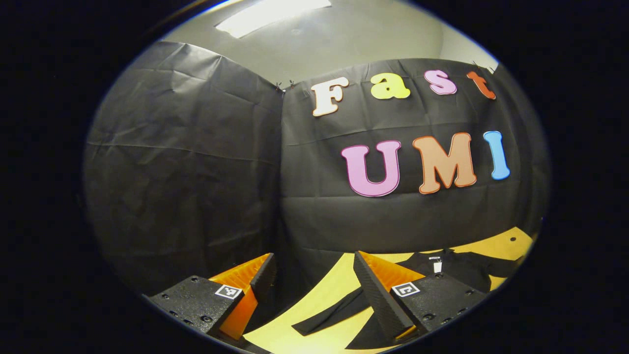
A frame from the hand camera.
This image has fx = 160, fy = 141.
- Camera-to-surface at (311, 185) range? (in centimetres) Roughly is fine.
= 90
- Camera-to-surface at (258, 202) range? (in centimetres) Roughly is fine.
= 73
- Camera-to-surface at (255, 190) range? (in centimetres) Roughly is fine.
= 72
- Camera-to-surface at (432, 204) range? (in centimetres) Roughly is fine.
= 58
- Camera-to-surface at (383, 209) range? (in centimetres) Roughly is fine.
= 69
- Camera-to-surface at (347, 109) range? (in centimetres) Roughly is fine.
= 82
